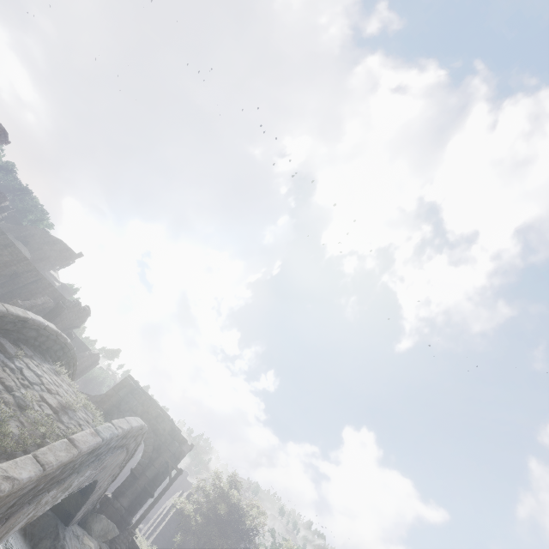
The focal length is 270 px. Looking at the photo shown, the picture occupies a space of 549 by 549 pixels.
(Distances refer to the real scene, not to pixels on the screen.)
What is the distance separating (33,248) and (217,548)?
71.0 m

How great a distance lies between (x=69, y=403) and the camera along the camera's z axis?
6.69m

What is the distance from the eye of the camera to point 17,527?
455 cm

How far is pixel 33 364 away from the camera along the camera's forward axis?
6758 millimetres

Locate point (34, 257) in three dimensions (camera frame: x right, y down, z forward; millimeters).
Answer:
(-55436, -3868, 63469)

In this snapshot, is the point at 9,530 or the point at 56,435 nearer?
the point at 9,530

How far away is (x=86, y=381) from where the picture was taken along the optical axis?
5706 cm

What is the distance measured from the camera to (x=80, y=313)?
28625mm

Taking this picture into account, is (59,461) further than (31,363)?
No

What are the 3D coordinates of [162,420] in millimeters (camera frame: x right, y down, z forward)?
(-8558, 11181, 20984)

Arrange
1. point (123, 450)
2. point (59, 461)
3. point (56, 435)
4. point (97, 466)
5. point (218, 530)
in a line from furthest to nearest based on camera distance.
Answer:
point (218, 530) > point (123, 450) > point (97, 466) > point (56, 435) > point (59, 461)

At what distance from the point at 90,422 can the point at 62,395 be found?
96 cm

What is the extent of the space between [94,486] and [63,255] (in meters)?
75.7

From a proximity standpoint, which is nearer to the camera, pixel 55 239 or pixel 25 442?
pixel 25 442

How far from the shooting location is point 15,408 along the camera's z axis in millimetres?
5105

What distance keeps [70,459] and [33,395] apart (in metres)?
2.49

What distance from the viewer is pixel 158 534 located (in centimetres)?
2861

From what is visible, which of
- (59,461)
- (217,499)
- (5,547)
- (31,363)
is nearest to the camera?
(59,461)

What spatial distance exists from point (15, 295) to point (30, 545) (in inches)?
1287

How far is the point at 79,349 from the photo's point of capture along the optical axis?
39.7 metres

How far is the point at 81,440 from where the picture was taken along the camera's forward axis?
4.72 metres

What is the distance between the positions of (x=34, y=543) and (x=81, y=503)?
162 cm

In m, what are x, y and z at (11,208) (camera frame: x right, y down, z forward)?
(-58.10, -14.50, 60.66)
